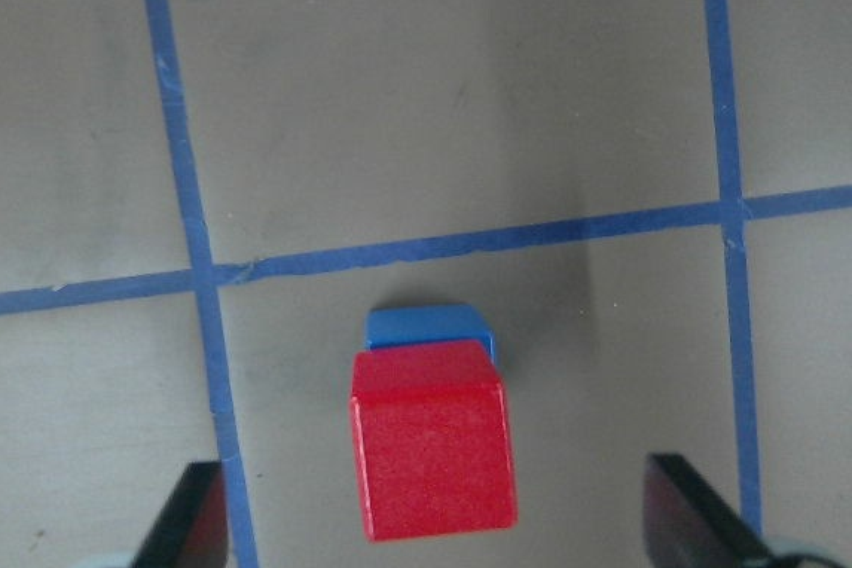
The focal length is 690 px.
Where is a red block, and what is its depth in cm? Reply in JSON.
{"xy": [427, 402], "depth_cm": 21.3}
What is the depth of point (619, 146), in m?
0.302
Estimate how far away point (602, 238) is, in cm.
30.7
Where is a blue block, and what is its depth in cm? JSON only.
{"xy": [397, 326], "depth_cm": 27.9}
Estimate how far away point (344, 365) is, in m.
0.312
